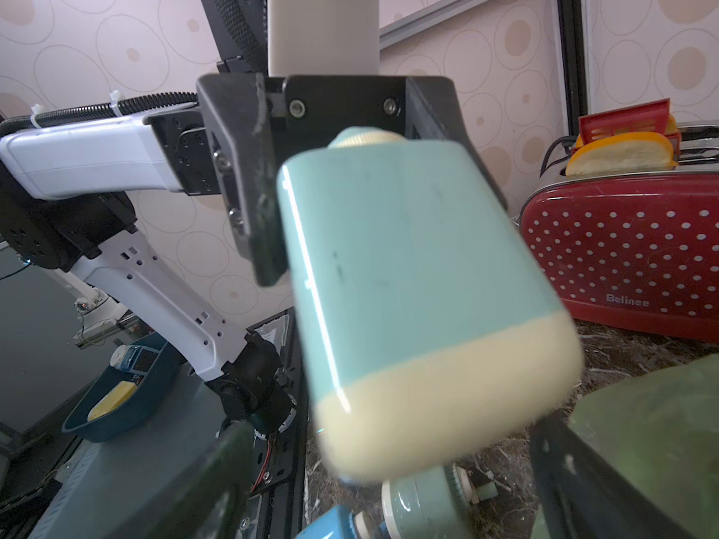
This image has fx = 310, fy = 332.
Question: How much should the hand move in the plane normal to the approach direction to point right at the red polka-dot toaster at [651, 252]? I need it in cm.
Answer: Right 27.6 centimeters and down 5.8 centimeters

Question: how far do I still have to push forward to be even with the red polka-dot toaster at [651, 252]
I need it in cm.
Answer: Roughly 24.7 centimeters

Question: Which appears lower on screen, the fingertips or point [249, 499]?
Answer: Point [249, 499]

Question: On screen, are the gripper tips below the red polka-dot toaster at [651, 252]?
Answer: Yes

